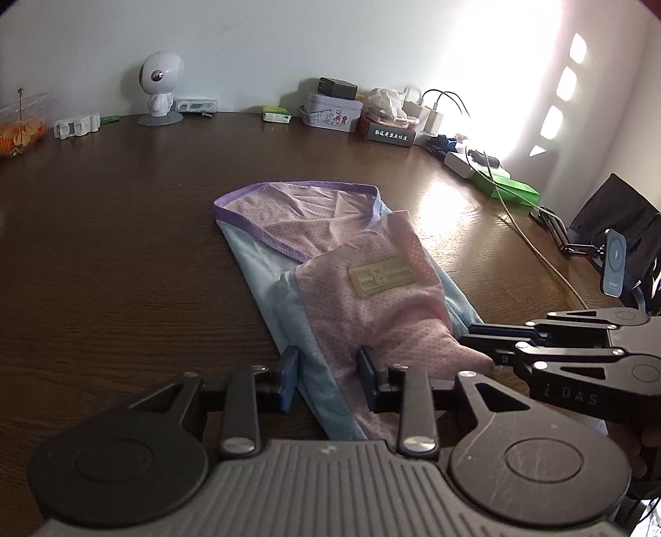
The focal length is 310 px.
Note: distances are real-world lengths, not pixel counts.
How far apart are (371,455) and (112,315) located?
0.182 metres

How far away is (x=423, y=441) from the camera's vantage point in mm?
61

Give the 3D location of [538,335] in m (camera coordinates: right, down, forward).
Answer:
(0.134, 0.036, 0.163)

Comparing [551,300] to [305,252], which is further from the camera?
[551,300]

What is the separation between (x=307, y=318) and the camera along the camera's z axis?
6.43 inches

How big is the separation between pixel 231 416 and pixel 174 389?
26 mm

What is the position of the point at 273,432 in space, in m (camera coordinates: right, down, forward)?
(-0.028, 0.074, 0.134)

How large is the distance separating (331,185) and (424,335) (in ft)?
0.700

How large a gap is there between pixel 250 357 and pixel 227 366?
0.048ft

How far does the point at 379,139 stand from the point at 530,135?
1.863 feet

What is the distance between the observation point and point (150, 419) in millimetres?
61

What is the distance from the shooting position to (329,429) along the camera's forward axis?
13.7 centimetres

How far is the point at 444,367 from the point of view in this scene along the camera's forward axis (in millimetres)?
149

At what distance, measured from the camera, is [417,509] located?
42mm

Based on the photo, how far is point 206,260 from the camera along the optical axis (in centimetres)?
21.7

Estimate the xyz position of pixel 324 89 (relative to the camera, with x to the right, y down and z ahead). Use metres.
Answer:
(-0.013, -0.366, 0.513)

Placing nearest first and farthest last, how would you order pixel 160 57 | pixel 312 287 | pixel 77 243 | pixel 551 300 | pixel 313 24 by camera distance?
pixel 312 287, pixel 77 243, pixel 551 300, pixel 160 57, pixel 313 24

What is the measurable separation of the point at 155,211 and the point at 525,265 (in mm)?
413

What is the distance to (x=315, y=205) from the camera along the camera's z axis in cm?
28.8

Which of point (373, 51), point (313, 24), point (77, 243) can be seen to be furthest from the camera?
point (373, 51)

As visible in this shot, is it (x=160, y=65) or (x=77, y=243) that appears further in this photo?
(x=160, y=65)

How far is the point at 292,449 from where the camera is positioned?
5.9 centimetres

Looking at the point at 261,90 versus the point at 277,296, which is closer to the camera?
the point at 277,296
